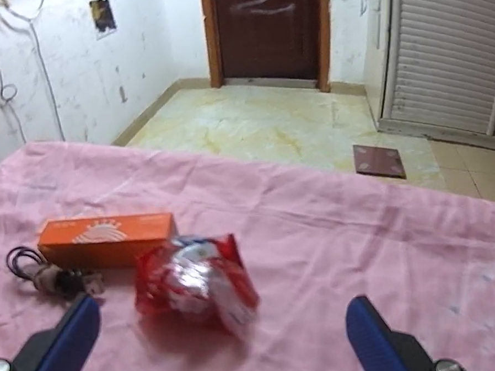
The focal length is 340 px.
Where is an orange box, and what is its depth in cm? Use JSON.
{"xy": [106, 238], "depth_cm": 20.0}
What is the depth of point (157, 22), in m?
2.125
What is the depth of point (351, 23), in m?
1.954
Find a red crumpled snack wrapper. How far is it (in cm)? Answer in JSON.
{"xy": [194, 286], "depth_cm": 15.9}
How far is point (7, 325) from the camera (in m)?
0.177
